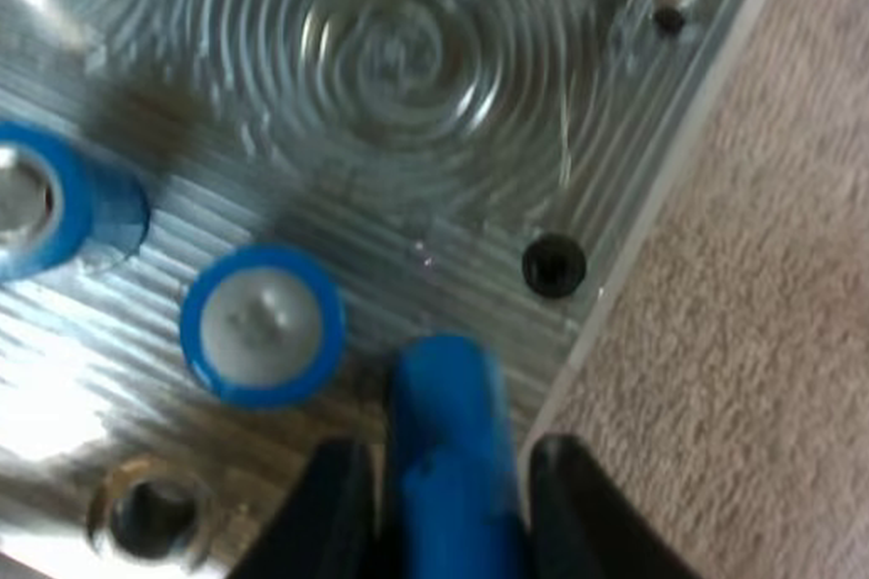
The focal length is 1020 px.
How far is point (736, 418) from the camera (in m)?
0.23
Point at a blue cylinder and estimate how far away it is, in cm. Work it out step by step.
Pixel: (14, 202)
Endpoints: (21, 123), (41, 272)
Span in pixels = √((41 − 21)² + (272 − 123)²) = 150 px
Actual span ≈ 1.6 cm
Distance = focal length × actual span / span in pixels = 1020 × 1.6 / 150 = 10.9 cm
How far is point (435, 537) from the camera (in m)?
0.09
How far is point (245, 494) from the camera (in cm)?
15.6
